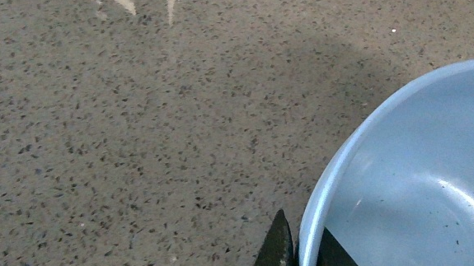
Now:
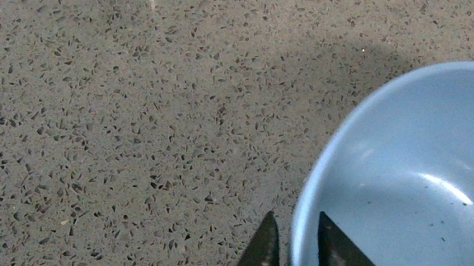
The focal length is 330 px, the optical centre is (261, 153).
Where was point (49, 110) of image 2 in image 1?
[110, 141]
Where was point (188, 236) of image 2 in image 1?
[228, 249]
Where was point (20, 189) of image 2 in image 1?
[87, 208]
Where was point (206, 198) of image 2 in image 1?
[242, 217]
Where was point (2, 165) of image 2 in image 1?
[72, 188]
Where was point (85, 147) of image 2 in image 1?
[140, 173]
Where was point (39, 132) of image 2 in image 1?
[101, 159]
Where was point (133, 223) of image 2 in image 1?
[181, 238]
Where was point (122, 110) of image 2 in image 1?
[170, 141]
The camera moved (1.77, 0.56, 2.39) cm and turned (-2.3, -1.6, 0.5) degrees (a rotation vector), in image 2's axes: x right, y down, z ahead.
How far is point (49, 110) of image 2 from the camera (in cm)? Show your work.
Same point in image 1: (110, 141)
Lens distortion: small
Without the rotation = (110, 141) rotated by (2.3, 1.6, -0.5) degrees = (121, 129)
Parallax in x = 121 - 49 = 72 px
Pixels from centre = 121 - 261 = -140 px
Depth = (focal length * move right - pixels from centre * move ahead) / parallax = (330 * 1.77 - (-140) * 2.39) / 72 = (584.1 - (-334.6)) / 72 = 918.7 / 72 = 12.8 cm
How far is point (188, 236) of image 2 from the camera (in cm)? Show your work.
Same point in image 1: (228, 249)
Lens distortion: small
Without the rotation = (228, 249) rotated by (2.3, 1.6, -0.5) degrees = (238, 235)
Parallax in x = 238 - 188 = 50 px
Pixels from centre = 238 - 261 = -23 px
Depth = (focal length * move right - pixels from centre * move ahead) / parallax = (330 * 1.77 - (-23) * 2.39) / 50 = (584.1 - (-54.97)) / 50 = 639.07 / 50 = 12.8 cm
